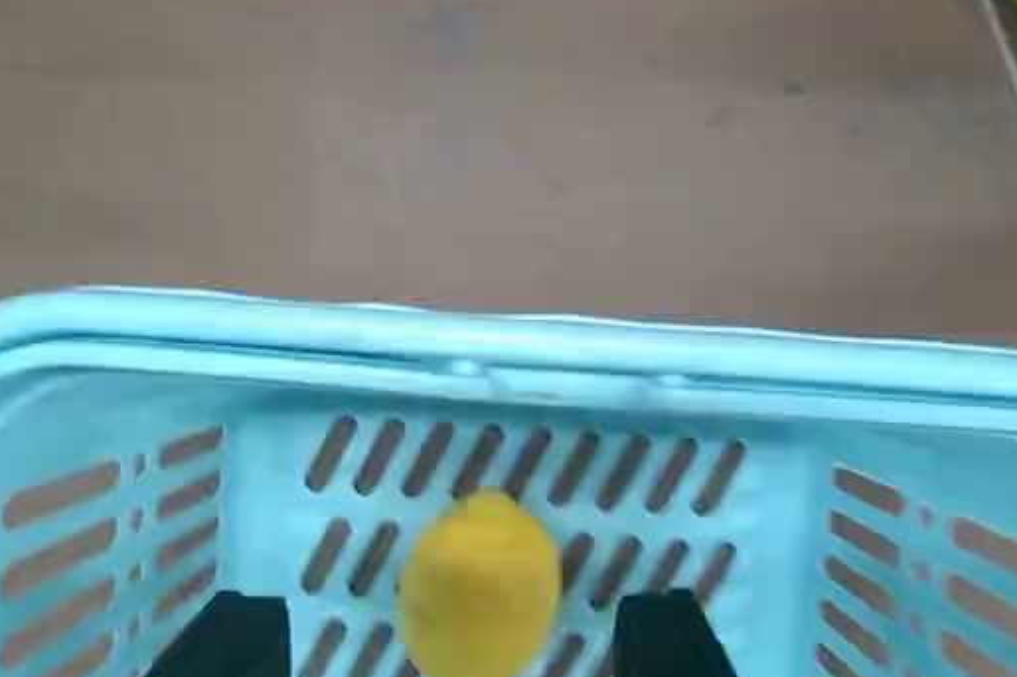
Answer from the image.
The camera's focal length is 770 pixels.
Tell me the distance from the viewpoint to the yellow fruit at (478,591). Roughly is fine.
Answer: 0.29 metres
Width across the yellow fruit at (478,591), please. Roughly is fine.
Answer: 0.08 metres
